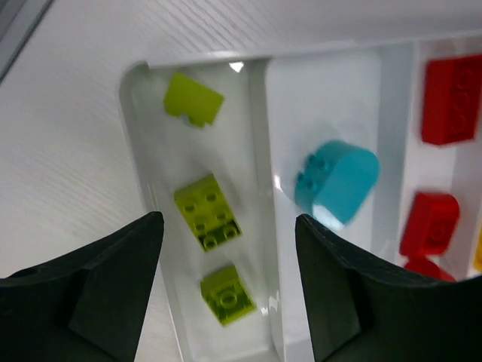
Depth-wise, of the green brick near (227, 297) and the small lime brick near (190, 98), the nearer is the small lime brick.
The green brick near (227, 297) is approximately 3.0 cm in width.
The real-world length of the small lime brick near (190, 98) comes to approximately 3.1 cm.
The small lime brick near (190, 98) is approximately 1.9 cm in width.
